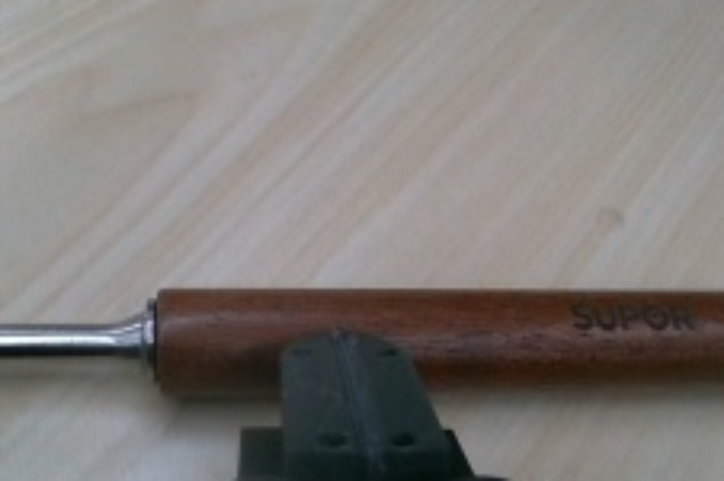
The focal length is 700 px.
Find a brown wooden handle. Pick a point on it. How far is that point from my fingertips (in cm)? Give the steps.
Where the fingertips would meet: pixel (331, 393), depth ≈ 11.4 cm
Brown wooden handle: pixel (485, 338), depth ≈ 10.2 cm
Forward = object depth - fingertip depth = 10.2 - 11.4 = -1.2 cm
Right of the fingertips ≈ 2.1 cm
Down from the fingertips ≈ -0.9 cm
Straight-line distance = sqrt(forward^2 + right^2 + down^2) = sqrt((-1.2)^2 + 2.1^2 + (-0.9)^2) = 2.6 cm
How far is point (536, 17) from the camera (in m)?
0.179
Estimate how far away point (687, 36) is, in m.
0.183
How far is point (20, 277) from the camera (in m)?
0.127
